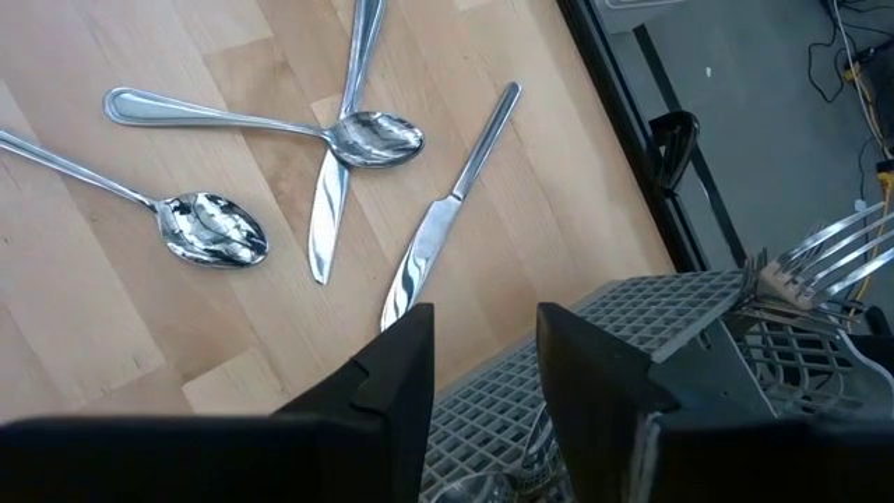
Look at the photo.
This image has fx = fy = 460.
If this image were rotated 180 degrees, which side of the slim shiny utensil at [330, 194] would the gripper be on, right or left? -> left
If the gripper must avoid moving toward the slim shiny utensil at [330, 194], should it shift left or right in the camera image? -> right
